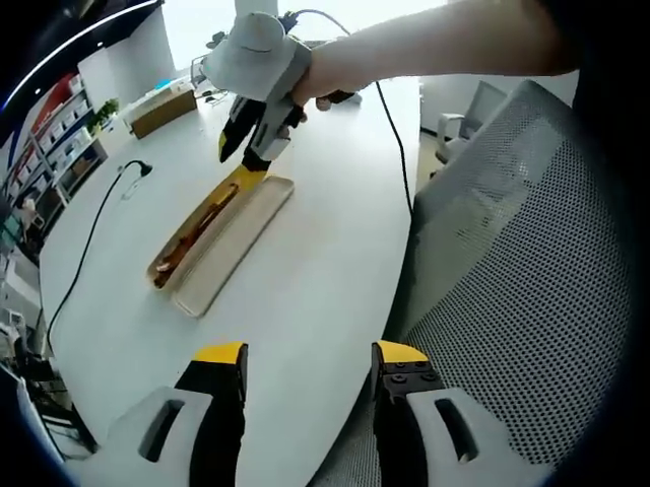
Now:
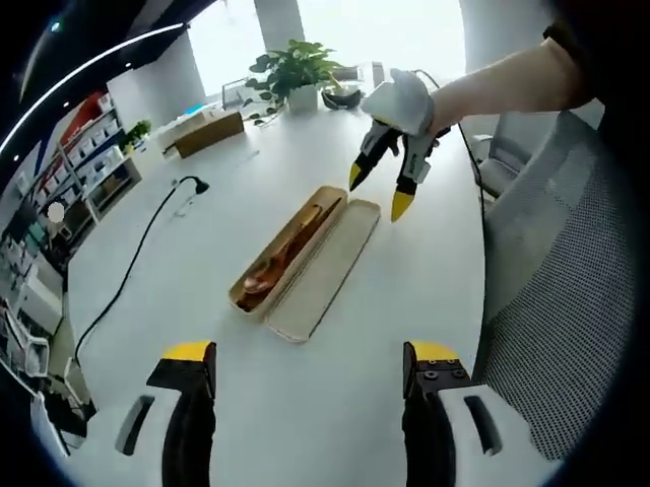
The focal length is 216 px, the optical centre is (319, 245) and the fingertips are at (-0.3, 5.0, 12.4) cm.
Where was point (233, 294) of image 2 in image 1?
[150, 273]
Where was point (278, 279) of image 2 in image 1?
[183, 256]
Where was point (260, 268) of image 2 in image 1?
[172, 247]
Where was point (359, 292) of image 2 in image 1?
[258, 268]
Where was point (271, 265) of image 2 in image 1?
[180, 243]
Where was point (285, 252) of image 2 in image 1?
[194, 231]
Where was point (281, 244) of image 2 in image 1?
[191, 223]
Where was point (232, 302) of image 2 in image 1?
[149, 280]
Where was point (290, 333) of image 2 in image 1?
[191, 308]
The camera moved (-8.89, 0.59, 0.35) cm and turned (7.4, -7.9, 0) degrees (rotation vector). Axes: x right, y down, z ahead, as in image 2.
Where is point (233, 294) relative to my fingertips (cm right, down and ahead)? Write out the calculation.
In image 1: (150, 273)
Lens distortion: too large to triangulate
Estimated depth ~ 23.8 cm
Right of the camera ~ -10.3 cm
Down from the camera ~ 5.9 cm
Offset = (right, down, depth) - fingertips = (-10.3, 5.9, 23.8) - (-0.3, 5.0, 12.4) = (-10.0, 0.9, 11.4) cm
Would the fingertips close on that exact spot? no
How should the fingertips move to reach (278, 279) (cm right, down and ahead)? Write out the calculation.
In image 1: (183, 256)
Lens distortion: too large to triangulate
Estimated depth ~ 24.7 cm
Right of the camera ~ -4.8 cm
Down from the camera ~ 4.0 cm
Offset = (right, down, depth) - fingertips = (-4.8, 4.0, 24.7) - (-0.3, 5.0, 12.4) = (-4.5, -1.0, 12.3) cm
Would the fingertips close on that exact spot? no
